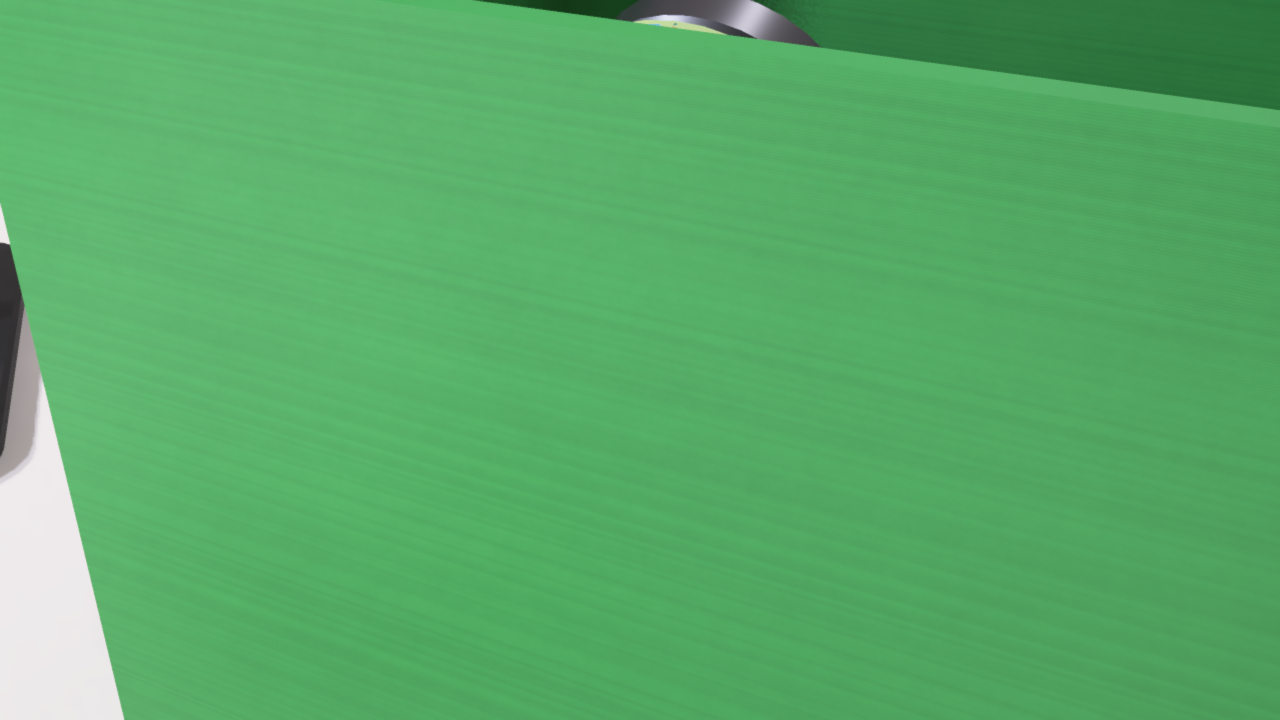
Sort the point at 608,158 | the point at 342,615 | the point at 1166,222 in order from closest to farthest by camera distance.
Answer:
1. the point at 1166,222
2. the point at 608,158
3. the point at 342,615

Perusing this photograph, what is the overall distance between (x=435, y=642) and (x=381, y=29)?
0.104 meters

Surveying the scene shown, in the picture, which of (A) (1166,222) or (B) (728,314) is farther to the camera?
(B) (728,314)

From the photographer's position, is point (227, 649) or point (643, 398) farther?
point (227, 649)

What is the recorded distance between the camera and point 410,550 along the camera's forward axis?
20.0 cm

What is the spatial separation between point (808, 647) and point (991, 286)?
0.206 feet

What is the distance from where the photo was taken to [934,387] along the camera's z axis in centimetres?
14.7

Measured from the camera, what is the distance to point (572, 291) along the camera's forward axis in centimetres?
16.4

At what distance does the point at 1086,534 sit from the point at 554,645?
0.087 meters

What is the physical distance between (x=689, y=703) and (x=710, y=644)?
0.013 m

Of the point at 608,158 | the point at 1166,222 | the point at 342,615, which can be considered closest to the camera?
the point at 1166,222

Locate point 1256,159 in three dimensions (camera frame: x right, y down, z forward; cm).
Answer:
(6.2, -2.0, 12.2)

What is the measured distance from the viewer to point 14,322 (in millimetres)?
526

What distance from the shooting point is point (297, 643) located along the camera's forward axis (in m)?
0.224

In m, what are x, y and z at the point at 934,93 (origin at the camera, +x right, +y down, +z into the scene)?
(0.032, -0.029, 0.132)

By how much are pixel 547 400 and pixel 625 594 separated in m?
0.033

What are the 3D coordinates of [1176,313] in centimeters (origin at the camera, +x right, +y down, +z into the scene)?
(5.8, -0.5, 13.1)

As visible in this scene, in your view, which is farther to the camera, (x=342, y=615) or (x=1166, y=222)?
(x=342, y=615)

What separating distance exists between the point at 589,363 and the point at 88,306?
97 mm

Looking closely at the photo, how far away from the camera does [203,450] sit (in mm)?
211

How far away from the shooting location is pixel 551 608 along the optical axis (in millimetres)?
192

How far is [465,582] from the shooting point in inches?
7.79

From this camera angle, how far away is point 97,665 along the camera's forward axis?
1.172ft
